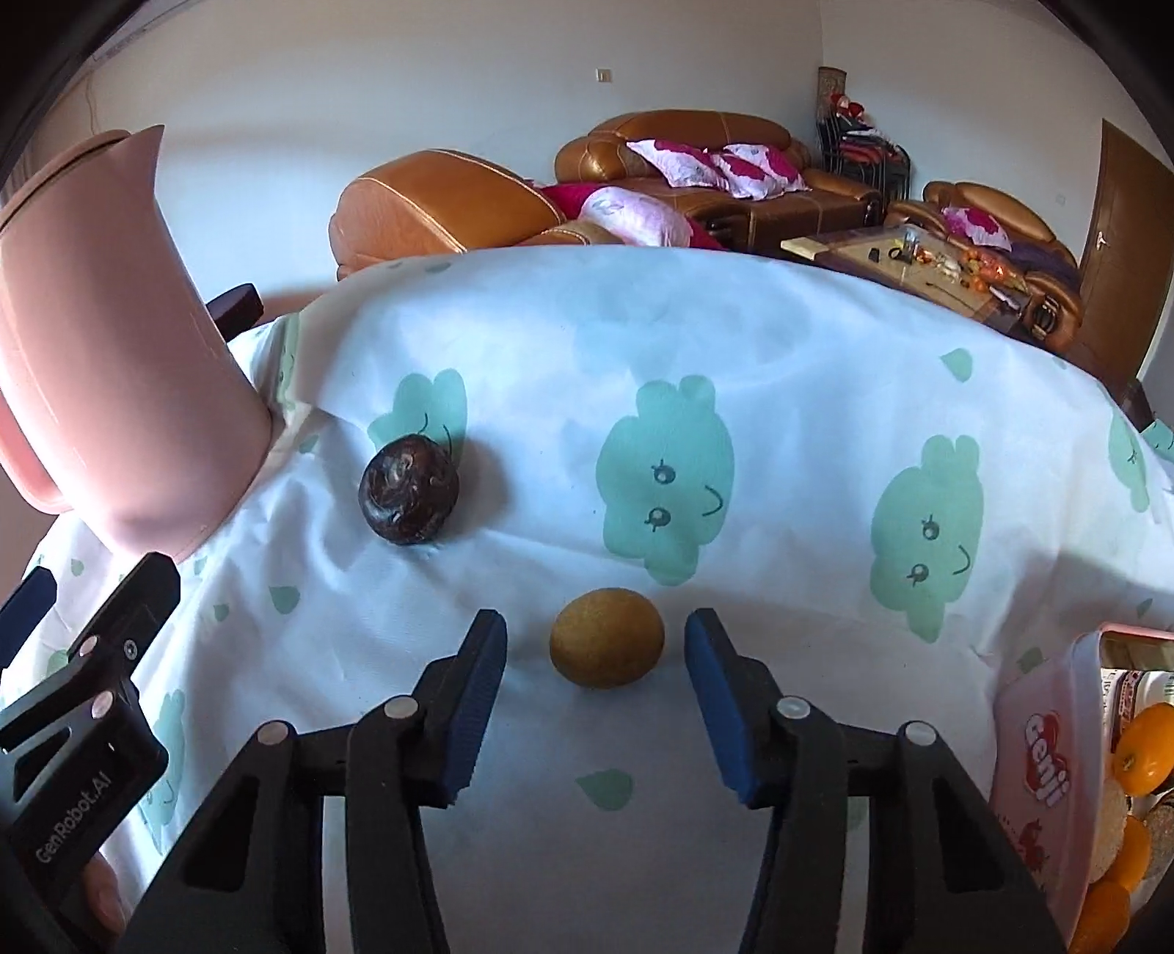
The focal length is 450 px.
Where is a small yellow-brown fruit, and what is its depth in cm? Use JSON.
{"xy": [607, 639], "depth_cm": 10.7}
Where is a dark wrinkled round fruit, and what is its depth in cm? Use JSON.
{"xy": [409, 500], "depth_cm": 14.1}
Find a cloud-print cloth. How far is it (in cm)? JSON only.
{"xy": [734, 368], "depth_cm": 13.1}
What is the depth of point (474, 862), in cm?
8.6
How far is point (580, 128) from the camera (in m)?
1.817
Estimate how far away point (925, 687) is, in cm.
10.1
